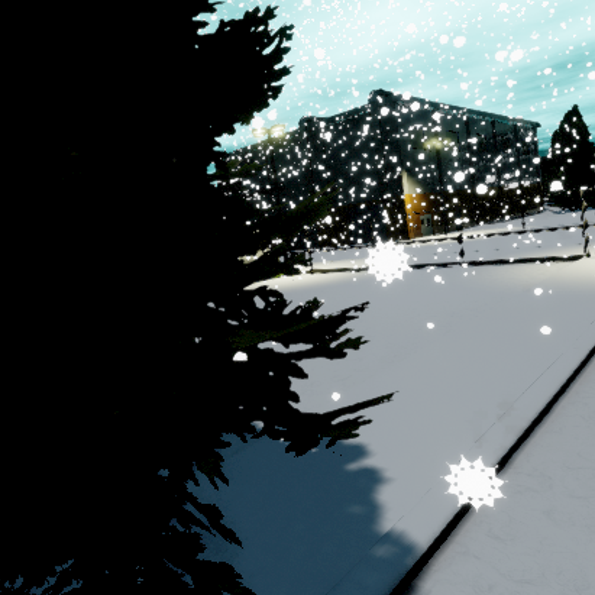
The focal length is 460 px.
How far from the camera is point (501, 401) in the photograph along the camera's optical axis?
292 inches

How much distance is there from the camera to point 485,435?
6.34 metres

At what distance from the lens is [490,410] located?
23.4 feet

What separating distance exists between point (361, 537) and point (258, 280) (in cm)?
2683

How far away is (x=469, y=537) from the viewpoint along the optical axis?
474 cm

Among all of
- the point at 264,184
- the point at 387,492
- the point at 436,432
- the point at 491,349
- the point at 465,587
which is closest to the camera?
the point at 465,587

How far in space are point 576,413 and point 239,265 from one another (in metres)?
5.81

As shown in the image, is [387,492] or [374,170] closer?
[387,492]

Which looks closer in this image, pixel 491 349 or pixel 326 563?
pixel 326 563

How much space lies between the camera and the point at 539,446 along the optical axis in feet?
20.7

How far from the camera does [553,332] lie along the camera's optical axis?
10716 millimetres

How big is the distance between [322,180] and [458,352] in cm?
5091

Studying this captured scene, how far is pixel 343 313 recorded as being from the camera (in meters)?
3.78

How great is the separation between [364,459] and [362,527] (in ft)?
4.45

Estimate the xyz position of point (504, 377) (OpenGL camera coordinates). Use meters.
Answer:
(3.43, -1.30, -8.39)

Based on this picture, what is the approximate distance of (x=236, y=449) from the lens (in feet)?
22.9

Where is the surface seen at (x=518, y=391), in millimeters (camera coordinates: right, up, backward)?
(3362, -1410, -7721)

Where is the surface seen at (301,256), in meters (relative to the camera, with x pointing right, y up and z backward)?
(0.03, 0.57, -6.30)

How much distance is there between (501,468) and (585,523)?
42.5 inches

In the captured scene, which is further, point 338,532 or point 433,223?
point 433,223

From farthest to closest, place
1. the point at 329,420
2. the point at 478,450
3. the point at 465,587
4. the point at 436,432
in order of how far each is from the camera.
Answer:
the point at 436,432, the point at 478,450, the point at 465,587, the point at 329,420

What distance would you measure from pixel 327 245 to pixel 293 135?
15008mm

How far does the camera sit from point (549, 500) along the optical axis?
522 centimetres
